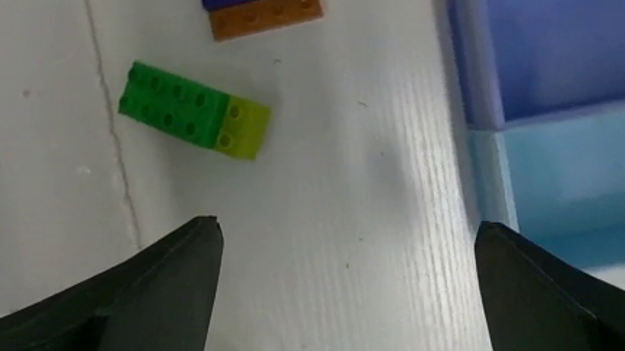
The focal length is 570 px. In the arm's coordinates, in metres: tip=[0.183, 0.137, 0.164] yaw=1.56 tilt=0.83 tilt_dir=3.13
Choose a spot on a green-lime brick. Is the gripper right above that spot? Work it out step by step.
Green-lime brick: pixel (177, 104)
Spot straight below the gripper: (347, 187)
Gap right in the image ≈ -0.091 m
Gap up in the image ≈ 0.048 m
Image right, in the arm's axes = (cos(yaw), sin(yaw)) = (cos(1.56), sin(1.56)) = (0.011, 1.000)
Image up, in the arm's axes = (-sin(yaw), cos(yaw)) = (-1.000, 0.011)
Move = gap right × image right + gap up × image up = -0.091 × (0.011, 1.000) + 0.048 × (-1.000, 0.011) = (-0.049, -0.090) m
New position = tip + move = (0.183, 0.137) + (-0.049, -0.090) = (0.134, 0.047) m
Length of the move = √((-0.049)² + (-0.090)²) = 0.102 m
Lined up (within 0.02 m)? 0.102 ≥ 0.02, so no
